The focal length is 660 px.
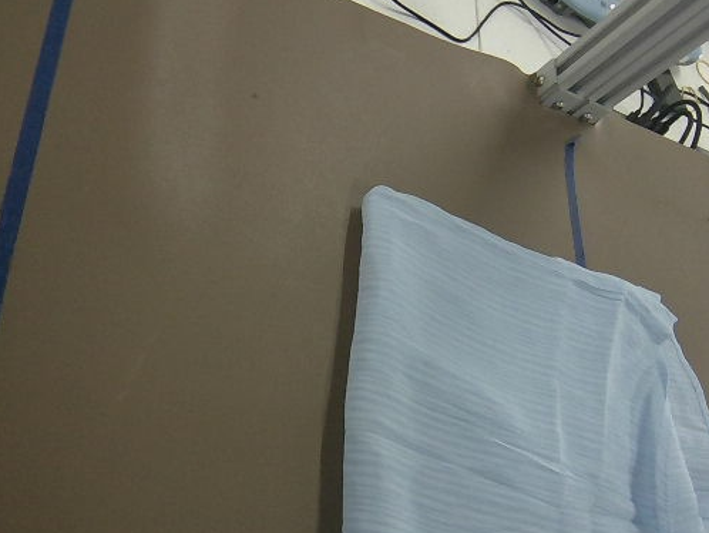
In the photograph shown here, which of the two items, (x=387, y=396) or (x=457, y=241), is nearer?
(x=387, y=396)

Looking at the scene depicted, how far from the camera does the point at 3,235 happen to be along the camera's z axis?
12.57 inches

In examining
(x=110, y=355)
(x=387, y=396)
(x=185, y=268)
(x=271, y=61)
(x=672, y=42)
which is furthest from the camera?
(x=672, y=42)

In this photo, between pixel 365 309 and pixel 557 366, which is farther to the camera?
pixel 557 366

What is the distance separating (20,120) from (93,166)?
4.2 cm

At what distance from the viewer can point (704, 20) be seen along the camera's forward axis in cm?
48.0

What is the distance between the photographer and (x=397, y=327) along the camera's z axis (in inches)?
16.26

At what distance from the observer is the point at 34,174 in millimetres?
339

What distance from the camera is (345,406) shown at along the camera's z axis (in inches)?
14.72

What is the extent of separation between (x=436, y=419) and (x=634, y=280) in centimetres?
25.0

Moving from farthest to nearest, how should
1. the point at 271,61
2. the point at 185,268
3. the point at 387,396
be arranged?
1. the point at 271,61
2. the point at 387,396
3. the point at 185,268

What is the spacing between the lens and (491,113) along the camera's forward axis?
541 mm

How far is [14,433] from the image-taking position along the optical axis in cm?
28.9

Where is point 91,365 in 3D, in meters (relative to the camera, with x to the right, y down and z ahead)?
(-0.127, 0.048, 0.317)

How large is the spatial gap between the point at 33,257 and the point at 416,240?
23.6 centimetres

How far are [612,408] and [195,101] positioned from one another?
0.357 m

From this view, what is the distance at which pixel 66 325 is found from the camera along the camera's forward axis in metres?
0.318

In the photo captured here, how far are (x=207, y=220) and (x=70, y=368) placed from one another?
0.113 metres

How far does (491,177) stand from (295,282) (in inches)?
7.89

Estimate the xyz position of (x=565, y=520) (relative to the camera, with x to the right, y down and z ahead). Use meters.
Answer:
(0.135, 0.162, 0.419)

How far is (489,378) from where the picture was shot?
1.425ft

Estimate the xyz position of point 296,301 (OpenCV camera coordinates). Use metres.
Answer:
(-0.034, 0.021, 0.387)

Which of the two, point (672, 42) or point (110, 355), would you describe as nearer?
point (110, 355)
